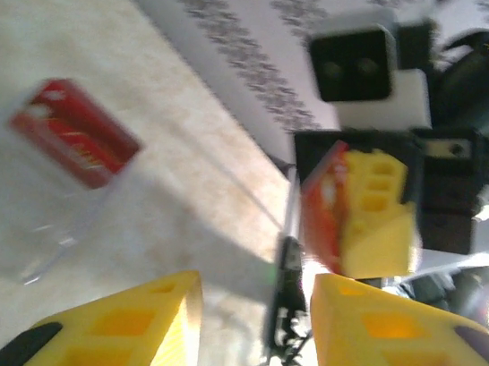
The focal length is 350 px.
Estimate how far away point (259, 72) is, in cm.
69.6
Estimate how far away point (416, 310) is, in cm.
7.0
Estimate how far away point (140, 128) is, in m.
0.456
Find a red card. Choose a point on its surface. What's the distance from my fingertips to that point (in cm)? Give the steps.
Where the fingertips would meet: at (256, 289), depth ≈ 9.4 cm
Red card: at (59, 120), depth ≈ 28.8 cm
Forward = object depth - fingertip depth = 28.8 - 9.4 = 19.4 cm
Right of the fingertips ≈ -16.1 cm
Down from the fingertips ≈ -6.8 cm
Straight-line distance = sqrt(forward^2 + right^2 + down^2) = sqrt(19.4^2 + (-16.1)^2 + (-6.8)^2) = 26.1 cm
